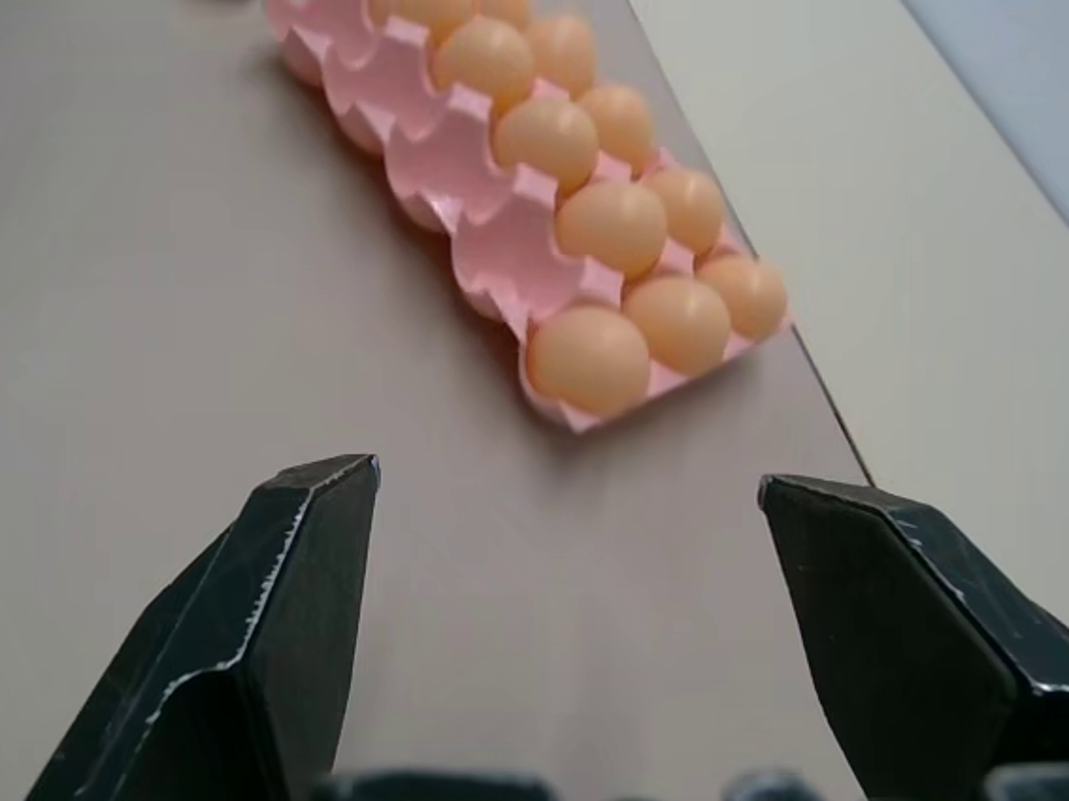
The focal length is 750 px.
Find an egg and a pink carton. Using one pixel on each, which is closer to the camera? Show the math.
Egg: pixel (589, 357), depth ≈ 23.8 cm
Pink carton: pixel (428, 132), depth ≈ 28.0 cm
Depths: 23.8 < 28.0
Closer to the camera: egg
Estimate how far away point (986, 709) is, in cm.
6.0
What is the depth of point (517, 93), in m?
0.299
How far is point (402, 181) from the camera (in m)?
0.263
